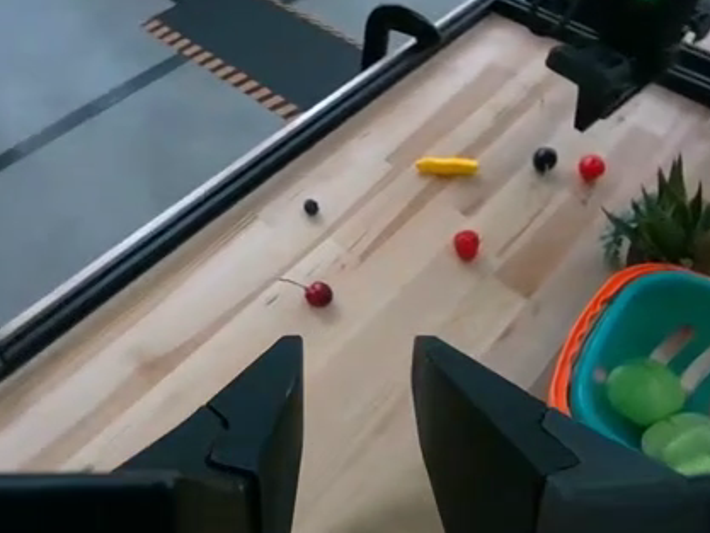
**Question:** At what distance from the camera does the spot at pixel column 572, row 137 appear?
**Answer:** 63.0cm

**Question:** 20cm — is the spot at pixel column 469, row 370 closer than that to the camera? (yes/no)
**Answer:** yes

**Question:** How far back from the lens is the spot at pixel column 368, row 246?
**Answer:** 52.4cm

